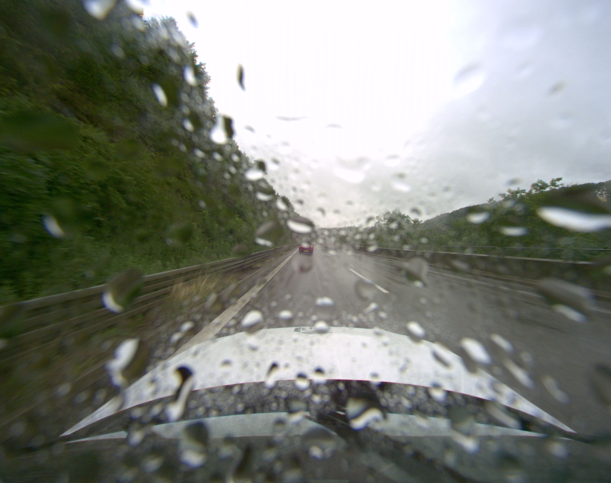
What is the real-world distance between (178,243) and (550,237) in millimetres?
19302

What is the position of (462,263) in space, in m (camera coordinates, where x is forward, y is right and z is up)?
(11.66, 7.81, -1.19)

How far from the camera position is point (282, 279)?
9.07 m

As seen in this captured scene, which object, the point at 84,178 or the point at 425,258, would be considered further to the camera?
the point at 425,258

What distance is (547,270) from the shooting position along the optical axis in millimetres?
7529

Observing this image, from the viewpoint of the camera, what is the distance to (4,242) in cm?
326

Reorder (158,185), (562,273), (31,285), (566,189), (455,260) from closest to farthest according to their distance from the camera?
1. (31,285)
2. (562,273)
3. (158,185)
4. (455,260)
5. (566,189)

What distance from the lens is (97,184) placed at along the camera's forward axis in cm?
584

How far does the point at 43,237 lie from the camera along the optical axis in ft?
13.9

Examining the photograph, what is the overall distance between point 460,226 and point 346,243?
25.2 m

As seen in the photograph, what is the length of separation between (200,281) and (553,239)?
710 inches

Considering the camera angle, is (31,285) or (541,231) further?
(541,231)

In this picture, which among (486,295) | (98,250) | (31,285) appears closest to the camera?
(31,285)

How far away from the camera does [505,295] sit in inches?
250

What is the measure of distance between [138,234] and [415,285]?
9.19 metres

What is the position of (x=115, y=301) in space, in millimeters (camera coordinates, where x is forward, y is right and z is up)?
(3717, -3153, -991)

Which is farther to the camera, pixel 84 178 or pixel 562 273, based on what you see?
pixel 562 273

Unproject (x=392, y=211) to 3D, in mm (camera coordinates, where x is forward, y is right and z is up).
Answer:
(34521, 12432, 4327)

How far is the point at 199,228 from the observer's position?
439 inches

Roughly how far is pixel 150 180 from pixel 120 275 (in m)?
3.62

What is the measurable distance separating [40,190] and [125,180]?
289 centimetres

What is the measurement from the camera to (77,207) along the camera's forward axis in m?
5.09

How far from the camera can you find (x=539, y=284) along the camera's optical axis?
7.16 metres
